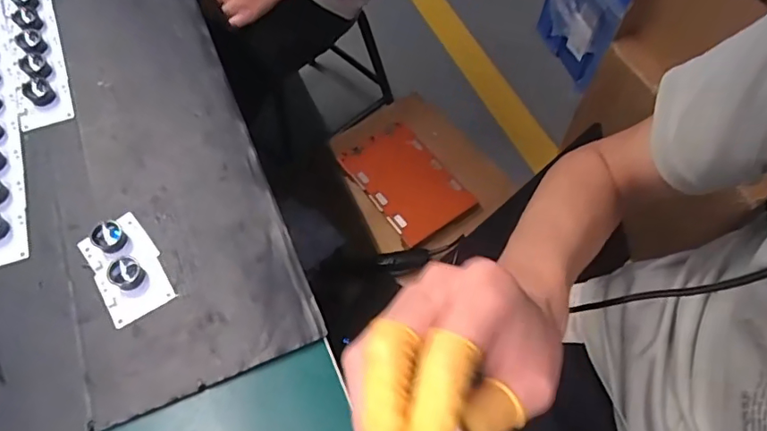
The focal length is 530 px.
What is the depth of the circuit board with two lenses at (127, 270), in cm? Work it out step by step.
Opposite edges: (103, 221), (146, 314)
Physical size ≈ 7.6 cm
Apparent size = √((146 - 103)² + (314 - 221)²) = 102 px
Depth = focal length · physical size / apparent size = 530 · 7.6 / 102 = 39.5 cm
